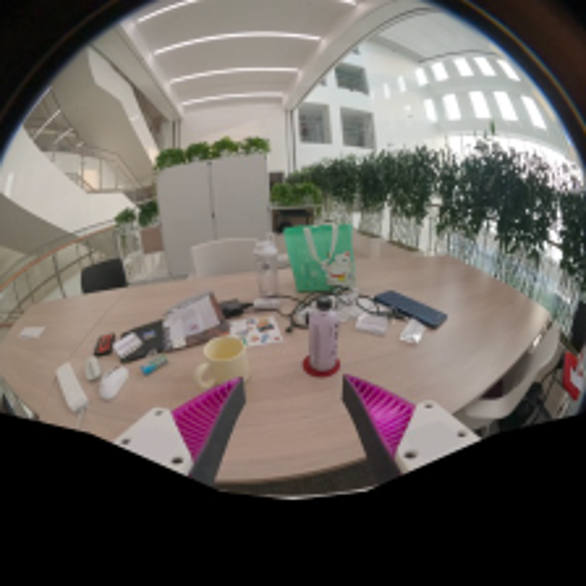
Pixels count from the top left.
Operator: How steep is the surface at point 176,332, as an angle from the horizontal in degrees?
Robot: 5
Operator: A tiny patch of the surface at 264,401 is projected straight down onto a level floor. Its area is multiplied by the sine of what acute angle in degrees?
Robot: 90
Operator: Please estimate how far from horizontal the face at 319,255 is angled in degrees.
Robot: 90
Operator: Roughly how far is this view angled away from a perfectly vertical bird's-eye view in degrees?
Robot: 66
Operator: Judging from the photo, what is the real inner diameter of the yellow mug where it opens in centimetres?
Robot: 8.5
